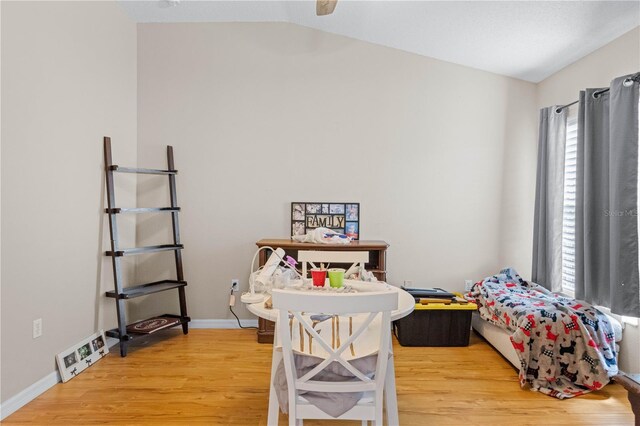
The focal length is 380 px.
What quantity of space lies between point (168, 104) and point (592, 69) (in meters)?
3.65

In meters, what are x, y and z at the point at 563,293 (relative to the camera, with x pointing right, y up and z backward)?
(2.08, -0.69, -3.21)

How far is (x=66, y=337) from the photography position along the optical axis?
263 cm

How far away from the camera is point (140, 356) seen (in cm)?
295

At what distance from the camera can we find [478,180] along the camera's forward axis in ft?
12.1

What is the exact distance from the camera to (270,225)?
3.66m

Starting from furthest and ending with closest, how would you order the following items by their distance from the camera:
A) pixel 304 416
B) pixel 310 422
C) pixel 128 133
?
pixel 128 133
pixel 310 422
pixel 304 416

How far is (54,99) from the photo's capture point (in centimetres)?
251

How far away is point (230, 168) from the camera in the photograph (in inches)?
144

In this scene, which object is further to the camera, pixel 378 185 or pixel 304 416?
pixel 378 185

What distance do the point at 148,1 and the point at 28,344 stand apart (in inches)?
111

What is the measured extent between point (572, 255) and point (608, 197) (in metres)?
0.71

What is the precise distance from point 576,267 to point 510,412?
1.28 m

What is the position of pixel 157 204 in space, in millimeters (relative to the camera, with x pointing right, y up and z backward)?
(-1570, 82, -3639)

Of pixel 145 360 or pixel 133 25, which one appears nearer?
pixel 145 360

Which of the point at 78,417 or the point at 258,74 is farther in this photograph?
the point at 258,74

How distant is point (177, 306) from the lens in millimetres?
3670

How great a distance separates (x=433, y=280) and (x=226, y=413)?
90.9 inches

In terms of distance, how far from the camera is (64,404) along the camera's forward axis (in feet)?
7.27

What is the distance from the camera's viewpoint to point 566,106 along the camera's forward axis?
10.3ft

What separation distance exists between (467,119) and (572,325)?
6.73 ft

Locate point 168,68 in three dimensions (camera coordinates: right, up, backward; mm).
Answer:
(-1459, 1392, -3627)

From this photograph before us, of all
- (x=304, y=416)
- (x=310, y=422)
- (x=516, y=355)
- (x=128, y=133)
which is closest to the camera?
(x=304, y=416)
